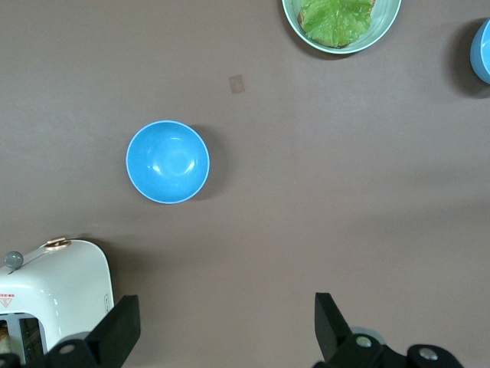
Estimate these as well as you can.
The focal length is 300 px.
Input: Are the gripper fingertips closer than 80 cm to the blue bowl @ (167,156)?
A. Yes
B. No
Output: A
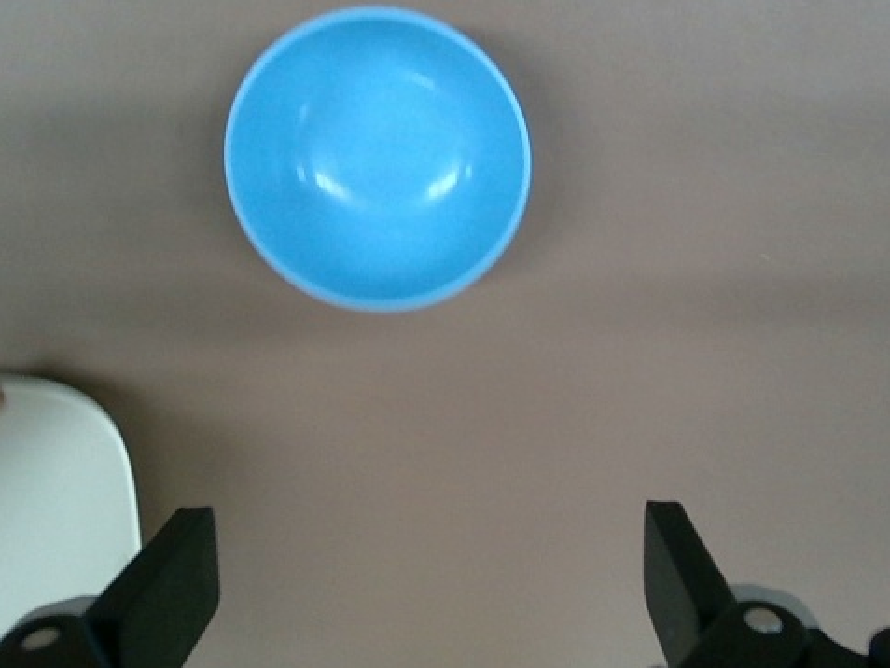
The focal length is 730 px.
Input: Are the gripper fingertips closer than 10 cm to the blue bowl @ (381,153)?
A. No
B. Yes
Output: A
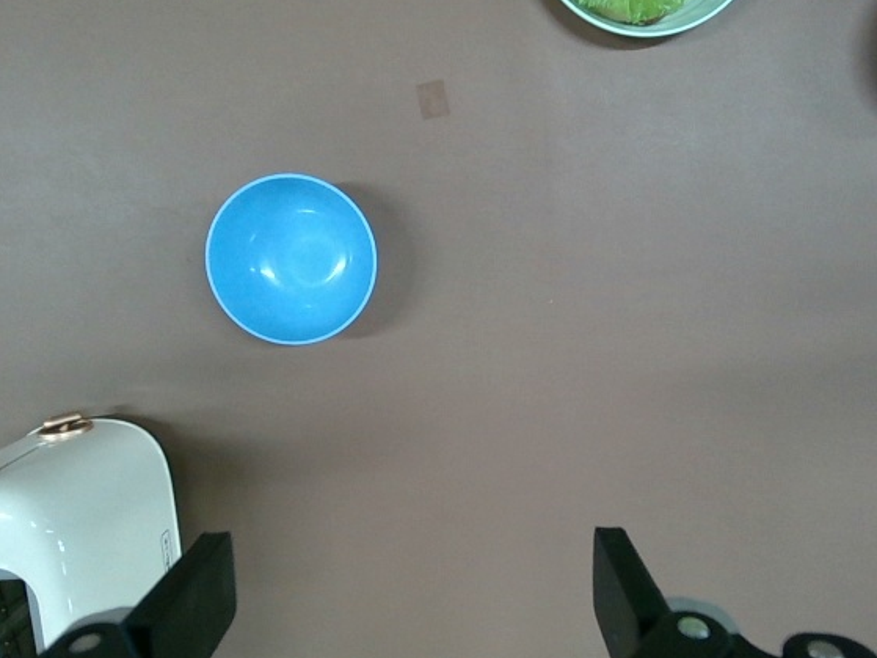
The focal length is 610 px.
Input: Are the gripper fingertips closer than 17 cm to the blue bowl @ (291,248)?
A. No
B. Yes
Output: A
